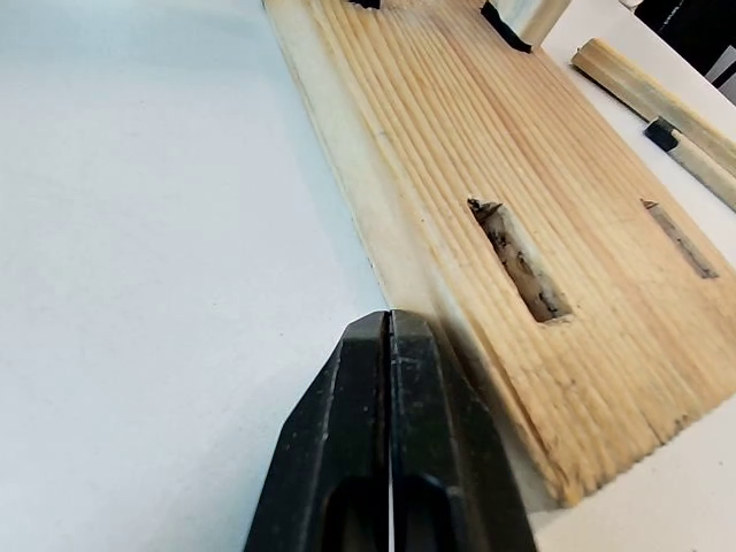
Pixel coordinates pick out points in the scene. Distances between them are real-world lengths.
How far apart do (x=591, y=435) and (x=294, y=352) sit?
0.070 meters

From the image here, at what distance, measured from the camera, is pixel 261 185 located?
0.112 m

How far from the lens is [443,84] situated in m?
0.124

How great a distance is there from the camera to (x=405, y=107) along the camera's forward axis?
11.0 centimetres

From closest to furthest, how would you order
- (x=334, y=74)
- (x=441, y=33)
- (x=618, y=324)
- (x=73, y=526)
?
(x=73, y=526), (x=618, y=324), (x=334, y=74), (x=441, y=33)

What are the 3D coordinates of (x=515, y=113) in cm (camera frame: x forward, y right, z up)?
(13.3, 5.1, 7.1)

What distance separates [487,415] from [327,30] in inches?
5.25

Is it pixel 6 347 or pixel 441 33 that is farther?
pixel 441 33

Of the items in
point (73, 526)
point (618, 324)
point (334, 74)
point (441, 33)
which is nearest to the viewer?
point (73, 526)

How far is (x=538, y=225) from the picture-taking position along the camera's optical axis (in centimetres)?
10.2

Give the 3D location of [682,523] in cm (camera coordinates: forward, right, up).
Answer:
(10.7, 9.5, -7.0)

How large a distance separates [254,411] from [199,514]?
2.2cm

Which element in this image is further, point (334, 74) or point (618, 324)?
point (334, 74)

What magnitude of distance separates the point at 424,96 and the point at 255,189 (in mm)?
64

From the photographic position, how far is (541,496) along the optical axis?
0.067m

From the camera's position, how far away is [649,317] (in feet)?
0.312

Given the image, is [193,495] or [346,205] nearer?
[193,495]

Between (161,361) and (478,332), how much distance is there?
73 mm

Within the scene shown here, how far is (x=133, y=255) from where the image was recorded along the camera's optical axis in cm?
9.0

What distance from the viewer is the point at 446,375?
0.069 m

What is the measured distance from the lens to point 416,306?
92 mm

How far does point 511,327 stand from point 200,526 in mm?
77

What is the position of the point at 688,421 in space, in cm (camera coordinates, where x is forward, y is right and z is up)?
(8.1, 7.2, -2.9)
